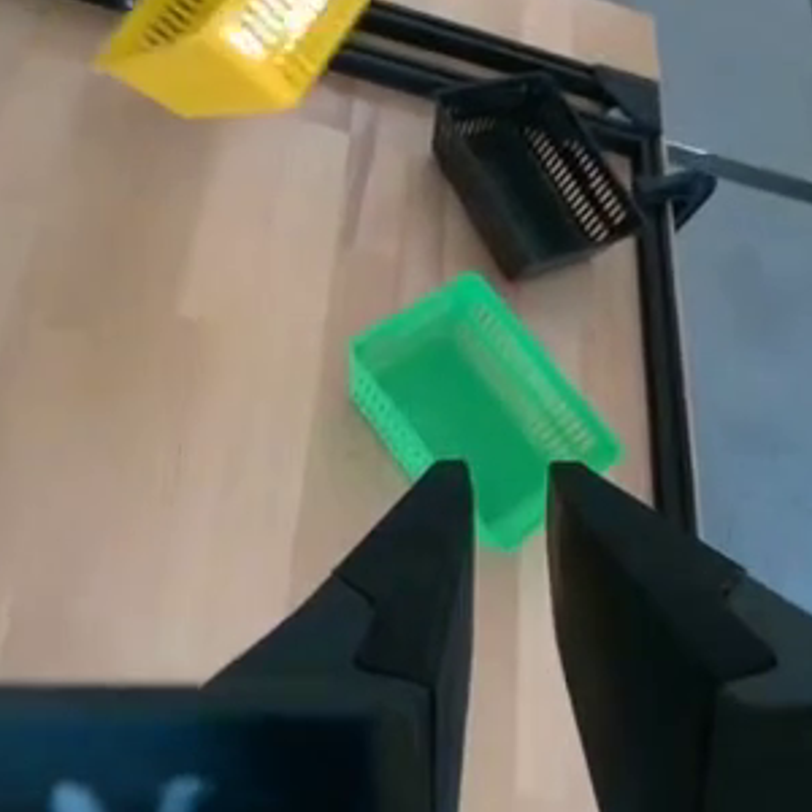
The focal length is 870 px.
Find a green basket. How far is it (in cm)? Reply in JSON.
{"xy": [464, 396], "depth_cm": 57.5}
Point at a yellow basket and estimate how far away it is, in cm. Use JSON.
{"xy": [236, 25], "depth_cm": 36.6}
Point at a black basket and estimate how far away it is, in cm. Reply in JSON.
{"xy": [550, 204], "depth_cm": 67.7}
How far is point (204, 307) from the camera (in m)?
0.55
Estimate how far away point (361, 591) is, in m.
0.07
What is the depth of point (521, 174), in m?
0.68
